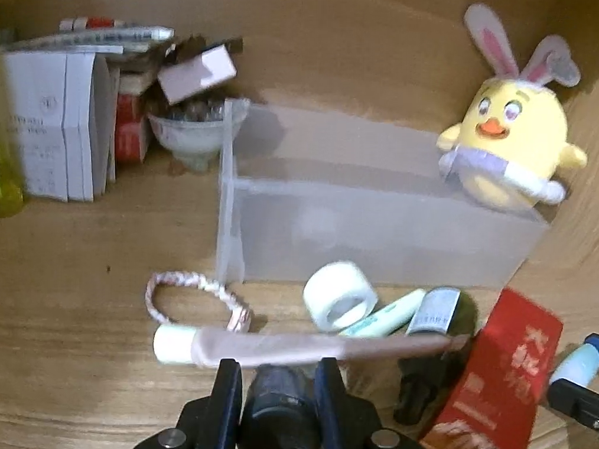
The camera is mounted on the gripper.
Query: Which of the white tape roll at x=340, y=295 or the dark bottle at x=449, y=311 does not have the other one to its right, from the camera's view? Format: JSON
Result: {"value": "the dark bottle"}
Query: Dragging the mouse pointer from the white tape roll to the dark bottle at x=449, y=311 in this image, which way would it move, right or left? Format: JSON
Result: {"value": "right"}
